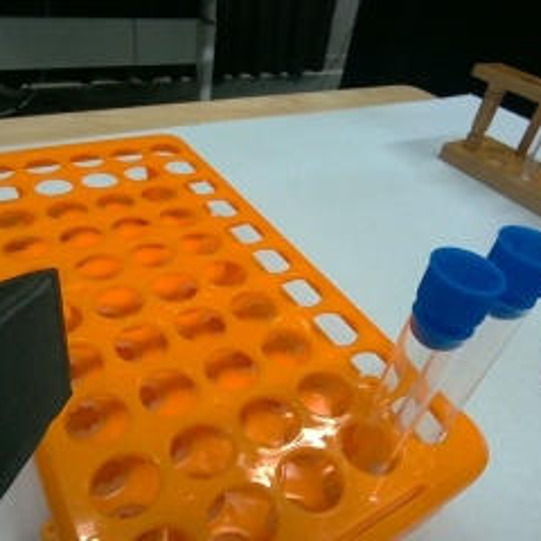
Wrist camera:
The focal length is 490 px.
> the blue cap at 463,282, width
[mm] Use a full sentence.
Side to side, the width of the blue cap at 463,282 is about 14 millimetres.
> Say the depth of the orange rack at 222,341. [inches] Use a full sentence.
Seen from the camera, the orange rack at 222,341 lies at a depth of 6.8 inches.
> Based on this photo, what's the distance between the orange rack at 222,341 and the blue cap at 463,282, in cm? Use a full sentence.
The 3D distance between the orange rack at 222,341 and the blue cap at 463,282 comes to 9.0 centimetres.
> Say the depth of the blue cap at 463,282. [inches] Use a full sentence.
From where the picture was taken, the blue cap at 463,282 is about 4.2 inches away.
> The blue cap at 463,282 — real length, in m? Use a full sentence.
Measured end to end, the blue cap at 463,282 is approximately 0.023 metres.
